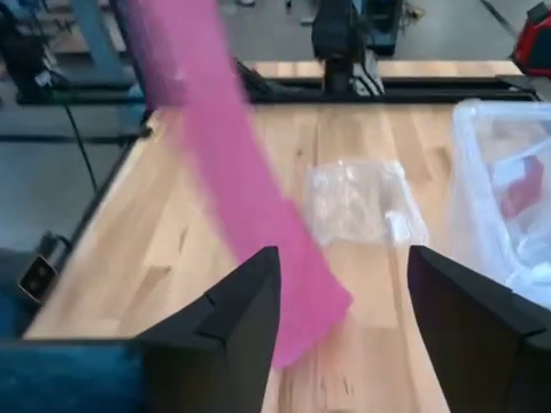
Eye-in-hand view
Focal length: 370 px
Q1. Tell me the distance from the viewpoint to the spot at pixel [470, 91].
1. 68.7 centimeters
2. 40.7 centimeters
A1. 1

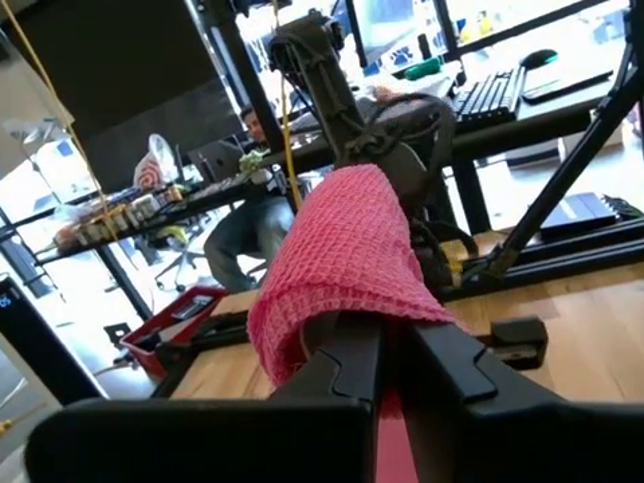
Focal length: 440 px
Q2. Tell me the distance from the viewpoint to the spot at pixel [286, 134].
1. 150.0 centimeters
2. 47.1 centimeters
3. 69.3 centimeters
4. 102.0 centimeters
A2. 4

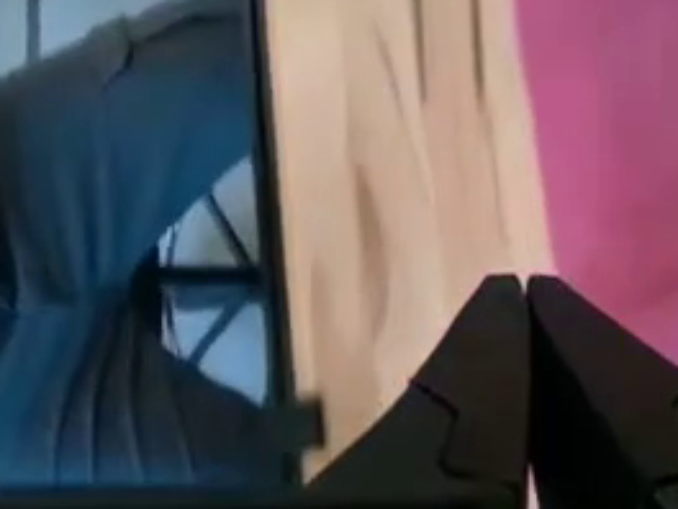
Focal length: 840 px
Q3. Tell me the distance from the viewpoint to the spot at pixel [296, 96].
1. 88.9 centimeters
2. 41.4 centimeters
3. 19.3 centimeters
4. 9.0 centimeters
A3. 2

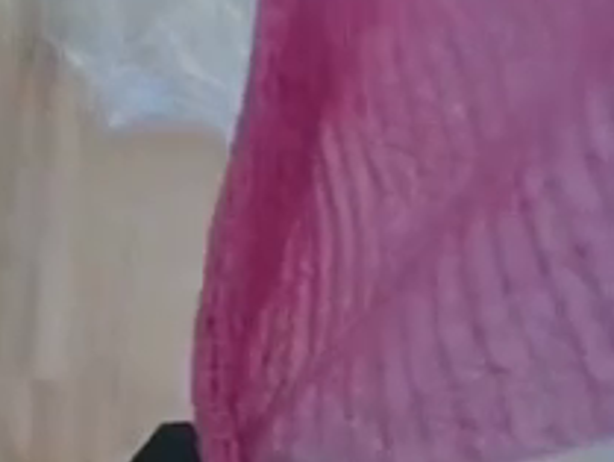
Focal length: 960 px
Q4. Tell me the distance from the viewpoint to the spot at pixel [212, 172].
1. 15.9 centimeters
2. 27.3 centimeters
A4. 2

